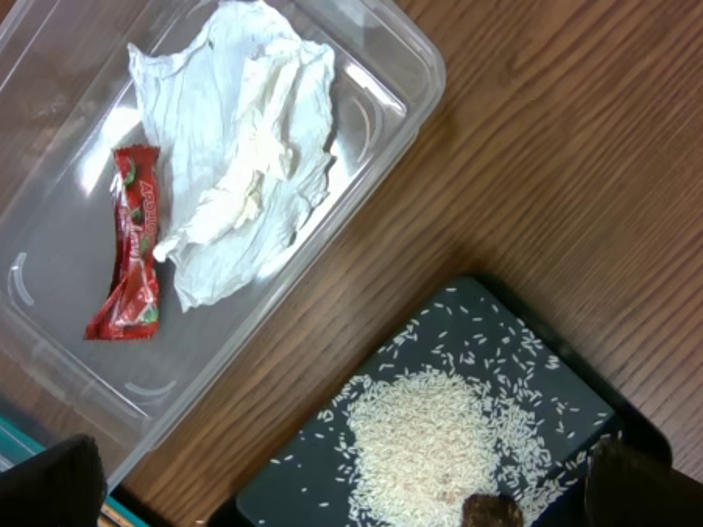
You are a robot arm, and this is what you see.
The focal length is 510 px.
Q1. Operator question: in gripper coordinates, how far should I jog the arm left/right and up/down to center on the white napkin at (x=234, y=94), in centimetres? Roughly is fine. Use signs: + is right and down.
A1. (-7, -4)

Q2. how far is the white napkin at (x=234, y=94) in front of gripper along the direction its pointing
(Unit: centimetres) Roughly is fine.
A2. 27

